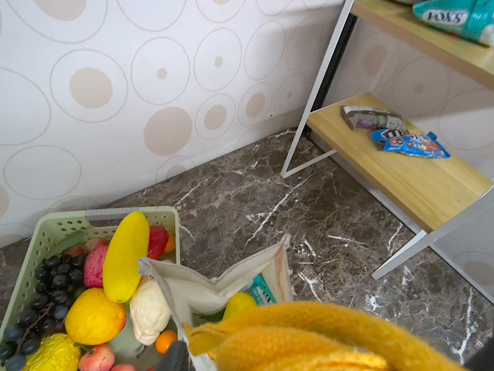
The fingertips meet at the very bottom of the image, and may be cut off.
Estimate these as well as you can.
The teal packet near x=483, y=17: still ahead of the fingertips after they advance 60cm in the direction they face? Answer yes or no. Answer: No
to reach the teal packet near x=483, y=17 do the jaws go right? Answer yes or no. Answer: Yes
